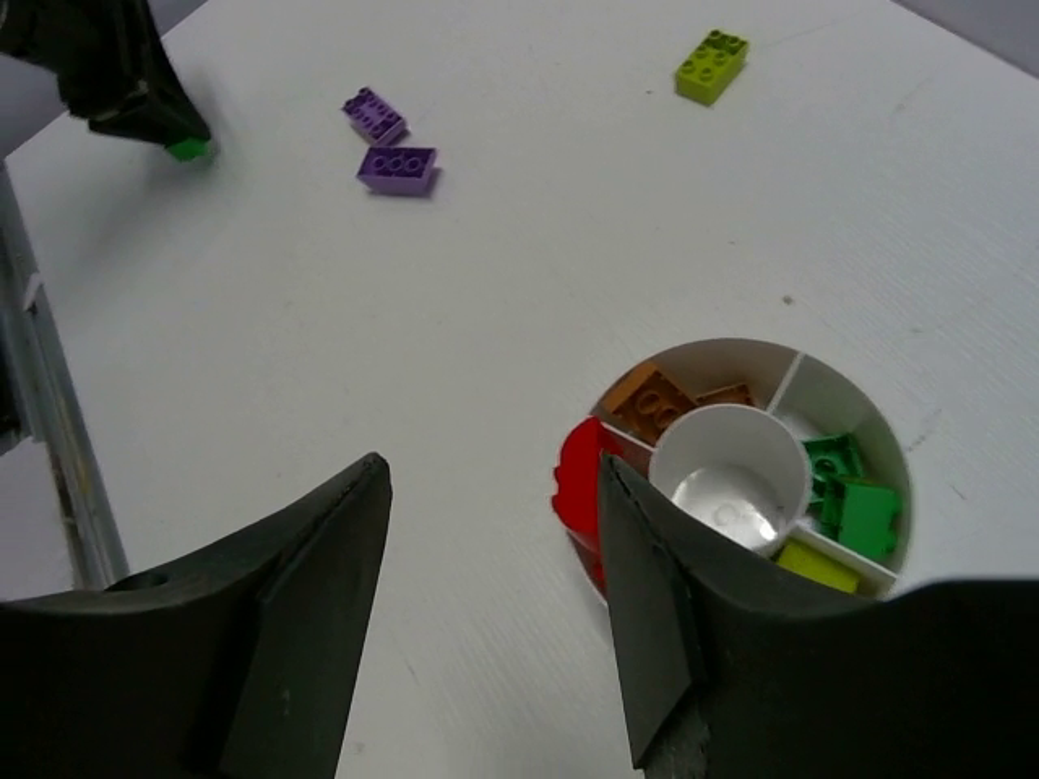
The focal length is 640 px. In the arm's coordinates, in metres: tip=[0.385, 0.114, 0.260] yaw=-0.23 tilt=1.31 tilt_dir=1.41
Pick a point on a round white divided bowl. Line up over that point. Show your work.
Round white divided bowl: pixel (726, 463)
Where the gripper would land: (617, 594)
Error right in the picture: about 0.061 m
Error up in the picture: about 0.040 m
Picture right, in the arm's axes = (cos(yaw), sin(yaw)) = (cos(-0.23), sin(-0.23)) = (0.974, -0.228)
Picture up, in the arm's axes = (-sin(yaw), cos(yaw)) = (0.228, 0.974)
Move = error right * picture right + error up * picture up = 0.061 * (0.974, -0.228) + 0.040 * (0.228, 0.974) = (0.069, 0.025) m
New position = tip + move = (0.385, 0.114) + (0.069, 0.025) = (0.454, 0.139) m
Length of the move = sqrt(0.069^2 + 0.025^2) = 0.073 m
Already lined up (within 0.02 m)? 0.073 >= 0.02, so no
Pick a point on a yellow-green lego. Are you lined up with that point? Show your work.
Yellow-green lego: pixel (711, 65)
Where the gripper would land: (617, 594)
Error right in the picture: about 0.094 m
Error up in the picture: about 0.365 m
Picture right, in the arm's axes = (cos(yaw), sin(yaw)) = (cos(-0.23), sin(-0.23)) = (0.974, -0.228)
Picture up, in the arm's axes = (-sin(yaw), cos(yaw)) = (0.228, 0.974)
Move = error right * picture right + error up * picture up = 0.094 * (0.974, -0.228) + 0.365 * (0.228, 0.974) = (0.175, 0.334) m
New position = tip + move = (0.385, 0.114) + (0.175, 0.334) = (0.560, 0.448) m
Length of the move = sqrt(0.175^2 + 0.334^2) = 0.377 m
Lined up (within 0.02 m)? 0.377 >= 0.02, so no
